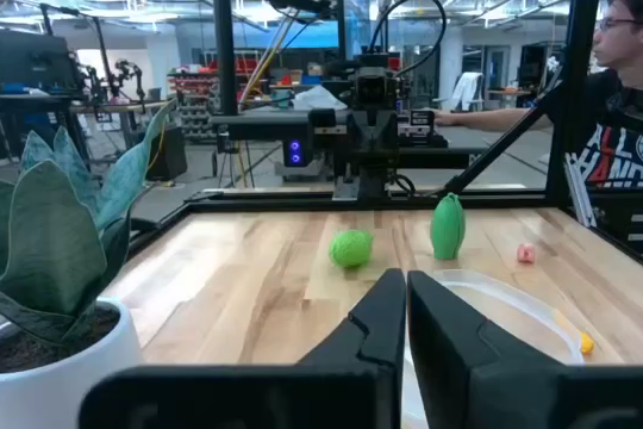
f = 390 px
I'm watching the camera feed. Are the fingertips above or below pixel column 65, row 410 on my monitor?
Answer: above
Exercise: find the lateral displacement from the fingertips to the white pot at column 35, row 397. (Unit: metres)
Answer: left: 0.234 metres
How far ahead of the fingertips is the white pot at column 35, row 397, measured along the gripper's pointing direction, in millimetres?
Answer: 101 millimetres
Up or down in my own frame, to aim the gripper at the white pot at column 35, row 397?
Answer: down
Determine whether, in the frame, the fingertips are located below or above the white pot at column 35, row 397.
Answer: above
